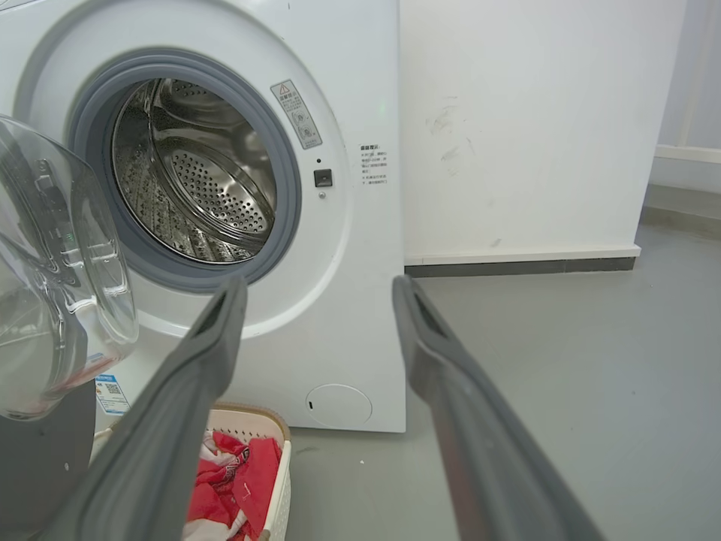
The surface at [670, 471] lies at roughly 60.8 cm from the camera.
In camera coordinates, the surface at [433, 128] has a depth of 97.0 cm.
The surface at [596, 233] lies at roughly 108.7 cm from the camera.
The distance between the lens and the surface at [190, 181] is 85.6 cm.
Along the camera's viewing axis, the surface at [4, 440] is 21.2 cm out.
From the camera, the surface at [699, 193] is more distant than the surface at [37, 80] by 98.2 cm.
